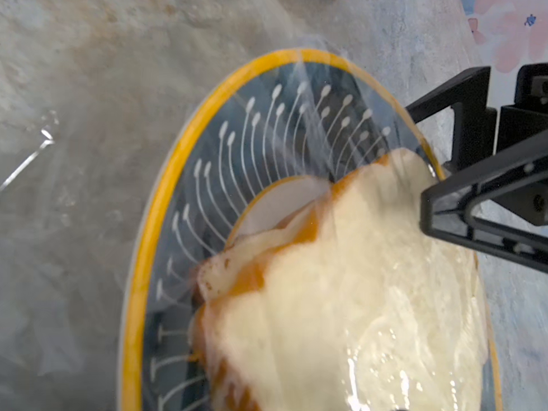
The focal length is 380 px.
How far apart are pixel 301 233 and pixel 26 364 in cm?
7.8

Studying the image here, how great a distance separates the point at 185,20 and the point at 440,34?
33.8cm

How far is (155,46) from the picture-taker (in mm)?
134

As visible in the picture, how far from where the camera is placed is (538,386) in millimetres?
374

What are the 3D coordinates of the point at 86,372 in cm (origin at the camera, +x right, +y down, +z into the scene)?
(-4.9, 4.1, 9.5)

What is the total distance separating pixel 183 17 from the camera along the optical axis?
0.147 meters

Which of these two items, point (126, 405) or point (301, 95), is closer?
point (126, 405)

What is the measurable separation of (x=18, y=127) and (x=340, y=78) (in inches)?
4.46

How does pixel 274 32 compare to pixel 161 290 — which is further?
pixel 274 32

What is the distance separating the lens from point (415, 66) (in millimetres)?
325

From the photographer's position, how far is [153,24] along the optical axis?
136mm

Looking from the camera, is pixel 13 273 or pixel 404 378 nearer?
pixel 13 273

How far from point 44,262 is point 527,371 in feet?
1.375

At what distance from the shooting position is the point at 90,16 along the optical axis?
0.388ft

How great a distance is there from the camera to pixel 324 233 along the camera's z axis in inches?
4.59

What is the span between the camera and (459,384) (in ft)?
0.445

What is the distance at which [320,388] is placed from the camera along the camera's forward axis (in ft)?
0.318

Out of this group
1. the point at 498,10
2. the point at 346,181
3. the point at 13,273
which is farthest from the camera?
the point at 498,10

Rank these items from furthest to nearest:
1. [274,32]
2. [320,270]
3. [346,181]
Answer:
[274,32] > [346,181] > [320,270]

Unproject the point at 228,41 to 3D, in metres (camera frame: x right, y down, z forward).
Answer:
(-0.020, -0.066, 0.163)

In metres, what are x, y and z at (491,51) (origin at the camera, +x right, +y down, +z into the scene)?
(0.308, -0.205, 0.552)

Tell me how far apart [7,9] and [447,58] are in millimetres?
400

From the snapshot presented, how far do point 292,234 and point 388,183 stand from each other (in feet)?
0.176
